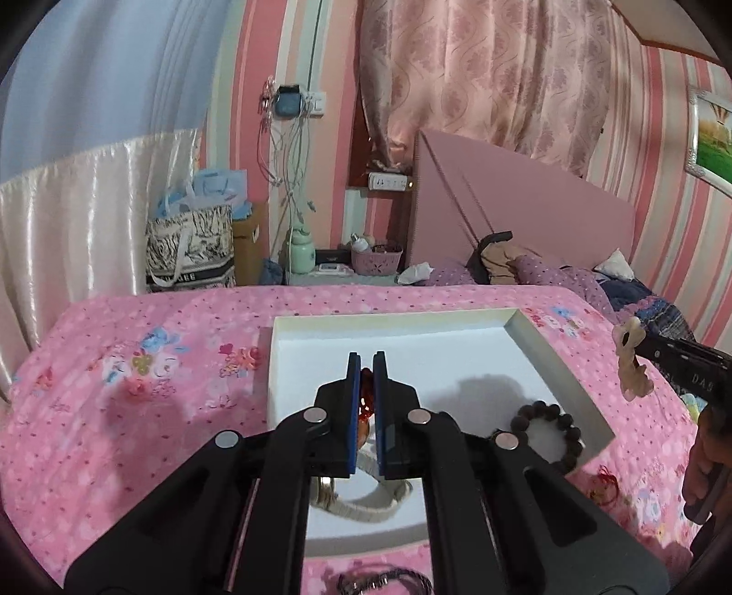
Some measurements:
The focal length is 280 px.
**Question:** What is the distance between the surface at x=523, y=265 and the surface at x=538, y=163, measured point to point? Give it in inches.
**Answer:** 21.9 inches

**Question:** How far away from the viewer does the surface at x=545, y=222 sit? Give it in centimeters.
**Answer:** 114.2 centimeters

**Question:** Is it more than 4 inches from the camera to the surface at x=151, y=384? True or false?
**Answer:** true

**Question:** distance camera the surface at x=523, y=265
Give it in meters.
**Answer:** 0.936 meters

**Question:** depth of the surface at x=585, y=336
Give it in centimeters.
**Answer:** 36.8 centimeters

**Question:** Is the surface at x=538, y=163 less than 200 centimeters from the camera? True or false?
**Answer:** true

